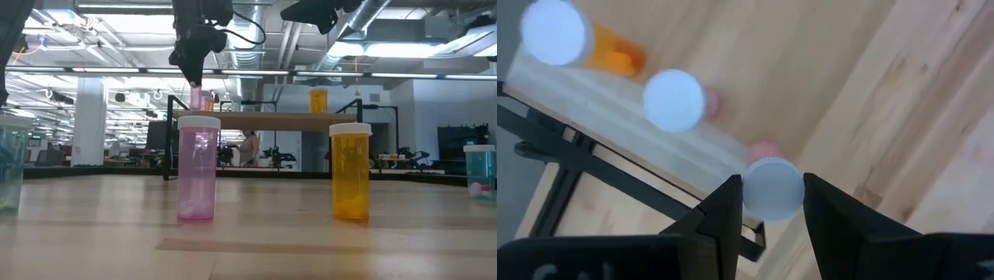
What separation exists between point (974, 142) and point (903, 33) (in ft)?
0.532

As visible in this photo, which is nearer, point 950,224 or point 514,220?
point 950,224

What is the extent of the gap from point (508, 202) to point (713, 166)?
1.315 feet

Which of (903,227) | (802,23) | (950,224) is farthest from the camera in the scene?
(950,224)

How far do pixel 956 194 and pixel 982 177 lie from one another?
3.7 cm

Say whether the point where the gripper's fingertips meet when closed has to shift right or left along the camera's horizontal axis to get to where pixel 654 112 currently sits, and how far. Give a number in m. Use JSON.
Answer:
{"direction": "left", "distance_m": 0.049}

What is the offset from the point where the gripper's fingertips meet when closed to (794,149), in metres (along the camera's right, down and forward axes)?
(0.021, -0.014, 0.058)

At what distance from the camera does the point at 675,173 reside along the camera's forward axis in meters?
0.173

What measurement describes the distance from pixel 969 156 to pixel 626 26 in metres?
0.396

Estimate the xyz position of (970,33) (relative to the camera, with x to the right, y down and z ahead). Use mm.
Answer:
(258, -127, 289)

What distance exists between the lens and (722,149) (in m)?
0.169

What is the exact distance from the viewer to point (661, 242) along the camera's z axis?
0.116 feet

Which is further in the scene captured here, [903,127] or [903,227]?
[903,127]

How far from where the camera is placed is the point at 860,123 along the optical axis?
31.0 centimetres

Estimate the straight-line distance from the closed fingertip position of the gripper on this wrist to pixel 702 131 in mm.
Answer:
76

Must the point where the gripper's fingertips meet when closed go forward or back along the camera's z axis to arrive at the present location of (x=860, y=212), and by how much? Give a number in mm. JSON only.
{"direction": "back", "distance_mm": 40}

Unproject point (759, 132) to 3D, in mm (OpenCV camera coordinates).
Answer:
(8, -6, 167)

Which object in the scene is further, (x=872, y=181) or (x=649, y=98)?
(x=872, y=181)

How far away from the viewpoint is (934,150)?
1.024 ft

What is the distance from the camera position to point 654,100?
4.10 inches

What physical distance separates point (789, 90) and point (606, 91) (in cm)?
12.1

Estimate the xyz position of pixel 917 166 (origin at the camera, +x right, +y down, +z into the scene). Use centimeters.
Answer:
(21.5, 3.0, 31.6)

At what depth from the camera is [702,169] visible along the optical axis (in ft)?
0.563

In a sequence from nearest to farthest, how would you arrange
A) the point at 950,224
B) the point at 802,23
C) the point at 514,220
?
1. the point at 802,23
2. the point at 950,224
3. the point at 514,220

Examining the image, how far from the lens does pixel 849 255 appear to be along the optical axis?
0.065 meters

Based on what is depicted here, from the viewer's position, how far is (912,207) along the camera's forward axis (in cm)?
32.4

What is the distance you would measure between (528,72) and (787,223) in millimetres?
301
